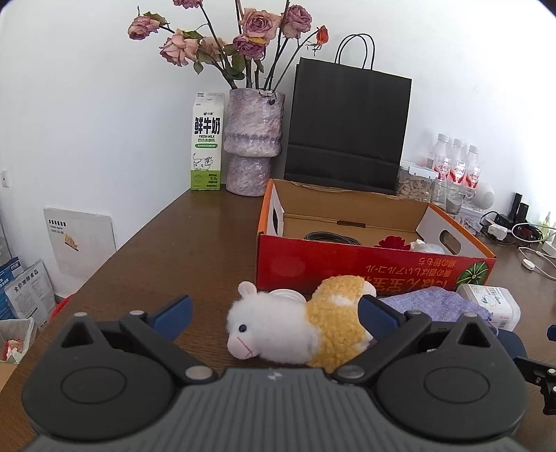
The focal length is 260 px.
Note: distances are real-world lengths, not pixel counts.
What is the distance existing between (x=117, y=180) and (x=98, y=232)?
232mm

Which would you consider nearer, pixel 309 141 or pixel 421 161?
pixel 309 141

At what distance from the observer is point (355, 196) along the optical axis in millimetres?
466

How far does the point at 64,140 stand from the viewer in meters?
0.652

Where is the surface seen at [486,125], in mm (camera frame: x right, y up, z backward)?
(640, 327, -543)

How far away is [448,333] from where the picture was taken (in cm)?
7.6

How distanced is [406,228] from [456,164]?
0.298 metres

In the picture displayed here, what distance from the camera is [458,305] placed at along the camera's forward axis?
22.1 cm

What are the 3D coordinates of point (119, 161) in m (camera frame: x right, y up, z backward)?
(-0.486, 0.220, -0.680)

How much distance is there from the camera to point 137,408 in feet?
0.135

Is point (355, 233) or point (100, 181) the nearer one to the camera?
point (355, 233)

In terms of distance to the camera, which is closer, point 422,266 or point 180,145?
point 422,266

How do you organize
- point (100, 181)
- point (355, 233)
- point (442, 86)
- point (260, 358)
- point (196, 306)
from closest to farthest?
point (260, 358), point (196, 306), point (355, 233), point (442, 86), point (100, 181)

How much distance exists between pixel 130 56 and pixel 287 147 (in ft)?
1.846

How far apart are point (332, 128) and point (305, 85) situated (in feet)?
0.360

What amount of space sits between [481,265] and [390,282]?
5.62 inches

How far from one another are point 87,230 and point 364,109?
98.1cm

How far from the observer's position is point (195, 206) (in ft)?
1.649

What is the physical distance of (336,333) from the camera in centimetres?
17.2

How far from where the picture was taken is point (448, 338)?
68 mm

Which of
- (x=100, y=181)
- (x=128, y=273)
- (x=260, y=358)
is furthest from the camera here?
(x=100, y=181)

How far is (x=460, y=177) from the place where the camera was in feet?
1.890

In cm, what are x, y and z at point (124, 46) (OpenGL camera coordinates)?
(-45.0, 55.4, -52.4)
